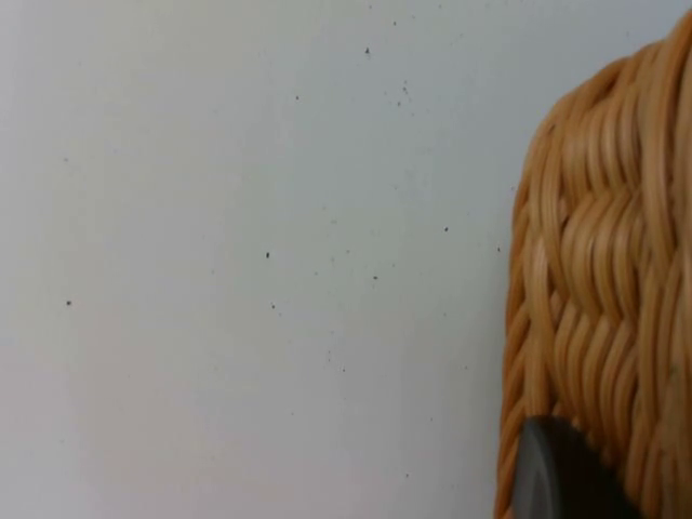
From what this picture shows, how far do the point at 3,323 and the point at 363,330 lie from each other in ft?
0.333

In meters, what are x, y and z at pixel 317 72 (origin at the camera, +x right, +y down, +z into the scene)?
(-0.010, -0.061, 0.203)

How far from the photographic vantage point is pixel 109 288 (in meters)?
0.175

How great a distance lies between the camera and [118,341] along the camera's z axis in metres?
0.176

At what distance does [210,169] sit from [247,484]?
0.303ft

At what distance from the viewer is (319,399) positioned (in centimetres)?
20.6

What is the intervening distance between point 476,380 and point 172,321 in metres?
0.107

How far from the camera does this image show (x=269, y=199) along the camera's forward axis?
196 millimetres

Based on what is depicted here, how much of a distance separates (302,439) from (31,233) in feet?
0.315

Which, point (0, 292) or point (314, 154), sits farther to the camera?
point (314, 154)

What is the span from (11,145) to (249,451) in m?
0.104

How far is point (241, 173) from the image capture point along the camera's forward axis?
19.2 cm

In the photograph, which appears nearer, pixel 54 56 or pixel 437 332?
pixel 54 56

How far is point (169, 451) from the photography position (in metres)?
0.184

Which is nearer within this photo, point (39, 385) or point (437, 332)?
point (39, 385)

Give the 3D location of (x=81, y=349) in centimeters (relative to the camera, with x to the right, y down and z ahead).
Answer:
(-6.9, 2.0, 17.2)

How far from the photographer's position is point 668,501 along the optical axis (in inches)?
4.25

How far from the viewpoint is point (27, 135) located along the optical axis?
6.50 inches

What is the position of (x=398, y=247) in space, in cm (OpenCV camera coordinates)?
(1.6, -0.8, 21.6)

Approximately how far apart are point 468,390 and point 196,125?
0.413 feet

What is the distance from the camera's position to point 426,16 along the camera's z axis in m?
0.217
